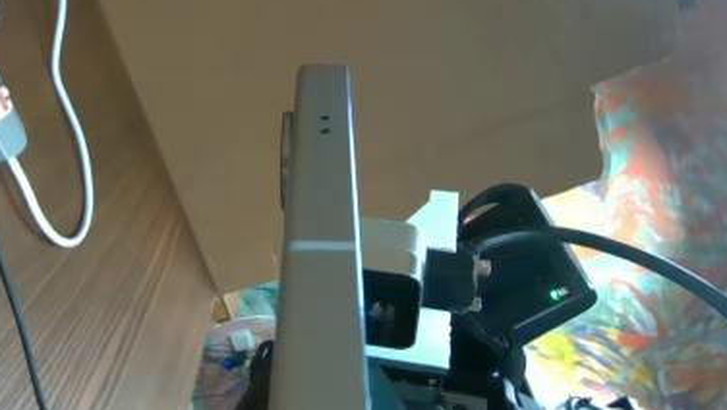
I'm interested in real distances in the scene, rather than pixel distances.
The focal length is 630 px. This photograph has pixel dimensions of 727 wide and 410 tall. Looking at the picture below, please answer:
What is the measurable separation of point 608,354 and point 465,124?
2398mm

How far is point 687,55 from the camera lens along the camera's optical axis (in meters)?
2.468

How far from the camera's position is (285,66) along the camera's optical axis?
2.941 feet

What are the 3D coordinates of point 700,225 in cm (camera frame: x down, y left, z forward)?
(8.4, -142.4, 275.9)

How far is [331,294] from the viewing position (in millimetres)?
77

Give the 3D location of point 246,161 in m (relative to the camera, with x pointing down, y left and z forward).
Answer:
(-0.067, 0.181, 0.952)

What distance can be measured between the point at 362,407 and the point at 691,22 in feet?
9.034

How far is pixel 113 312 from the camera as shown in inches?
25.46

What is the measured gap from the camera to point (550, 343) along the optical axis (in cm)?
293.4

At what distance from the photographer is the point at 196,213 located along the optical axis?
98.0 centimetres

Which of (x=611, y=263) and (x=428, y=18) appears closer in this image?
(x=428, y=18)

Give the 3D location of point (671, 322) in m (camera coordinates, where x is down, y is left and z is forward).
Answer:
(0.531, -1.395, 2.966)

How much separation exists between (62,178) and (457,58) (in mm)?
565

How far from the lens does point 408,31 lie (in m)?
0.892

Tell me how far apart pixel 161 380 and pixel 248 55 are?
455 millimetres

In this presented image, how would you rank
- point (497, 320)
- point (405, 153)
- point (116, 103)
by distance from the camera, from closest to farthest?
point (497, 320) → point (116, 103) → point (405, 153)

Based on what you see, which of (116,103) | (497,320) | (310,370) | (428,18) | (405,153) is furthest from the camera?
(405,153)

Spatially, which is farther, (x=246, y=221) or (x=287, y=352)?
(x=246, y=221)

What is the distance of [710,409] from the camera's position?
320.0 cm

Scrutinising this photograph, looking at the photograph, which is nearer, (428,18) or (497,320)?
(497,320)

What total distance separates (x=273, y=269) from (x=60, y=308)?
506 millimetres

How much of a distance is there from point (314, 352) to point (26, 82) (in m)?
0.626

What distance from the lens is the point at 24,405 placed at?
462mm
